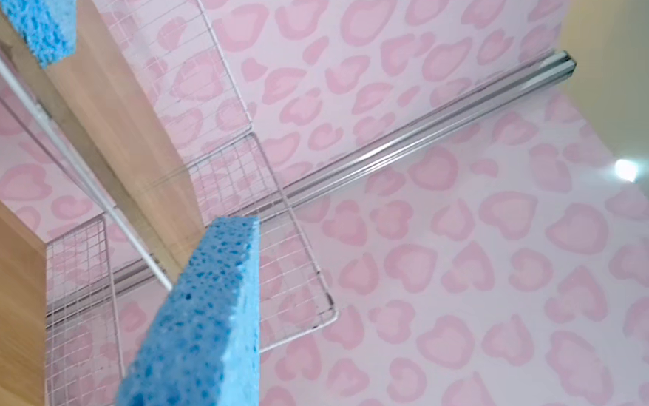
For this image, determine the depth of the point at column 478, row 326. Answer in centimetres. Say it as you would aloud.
Seventy-seven centimetres

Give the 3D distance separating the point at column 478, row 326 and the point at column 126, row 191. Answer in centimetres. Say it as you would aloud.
Sixty-five centimetres

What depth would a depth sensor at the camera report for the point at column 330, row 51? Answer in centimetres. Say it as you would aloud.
Sixty-eight centimetres

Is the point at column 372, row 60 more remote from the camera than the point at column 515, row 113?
No

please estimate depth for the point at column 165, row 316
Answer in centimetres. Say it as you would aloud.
Eight centimetres

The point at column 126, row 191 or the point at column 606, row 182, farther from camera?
The point at column 606, row 182

